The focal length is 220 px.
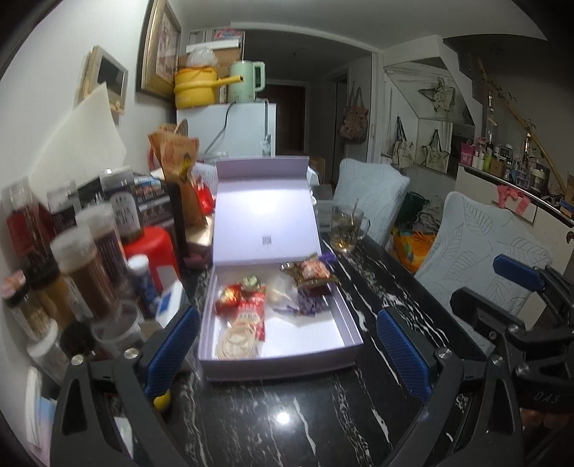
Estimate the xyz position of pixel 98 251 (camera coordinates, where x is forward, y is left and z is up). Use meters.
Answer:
(0.195, 0.227, -0.010)

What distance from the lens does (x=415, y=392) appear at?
0.060 meters

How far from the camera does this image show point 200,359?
235 mm

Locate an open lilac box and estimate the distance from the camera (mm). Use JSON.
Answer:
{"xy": [280, 370], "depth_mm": 265}

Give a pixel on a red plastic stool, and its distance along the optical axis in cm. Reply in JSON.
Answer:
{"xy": [154, 252], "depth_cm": 30.0}

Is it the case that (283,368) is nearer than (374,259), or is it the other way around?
(283,368)

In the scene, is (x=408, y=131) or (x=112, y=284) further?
(x=408, y=131)

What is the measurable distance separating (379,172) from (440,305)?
25.54 inches

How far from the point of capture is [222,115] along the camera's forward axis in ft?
3.043

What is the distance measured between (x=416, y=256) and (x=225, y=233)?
1.404 meters

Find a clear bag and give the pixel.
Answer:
[283,291]

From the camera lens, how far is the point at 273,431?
20.0 cm

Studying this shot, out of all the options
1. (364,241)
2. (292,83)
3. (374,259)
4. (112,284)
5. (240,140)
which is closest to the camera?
(112,284)

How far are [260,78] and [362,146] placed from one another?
152.9 cm

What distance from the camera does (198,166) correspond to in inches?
23.50

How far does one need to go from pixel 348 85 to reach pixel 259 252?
2.634m

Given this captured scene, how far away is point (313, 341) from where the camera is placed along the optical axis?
1.095 ft

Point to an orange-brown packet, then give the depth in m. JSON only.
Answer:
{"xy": [312, 275], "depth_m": 0.367}

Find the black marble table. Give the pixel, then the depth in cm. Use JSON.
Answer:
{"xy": [287, 431], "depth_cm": 20.0}

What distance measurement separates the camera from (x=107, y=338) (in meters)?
0.187

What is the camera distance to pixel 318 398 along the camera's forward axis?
0.244 meters

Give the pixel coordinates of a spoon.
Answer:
(354, 208)

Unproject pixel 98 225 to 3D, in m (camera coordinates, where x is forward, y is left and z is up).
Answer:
(0.196, 0.229, 0.022)
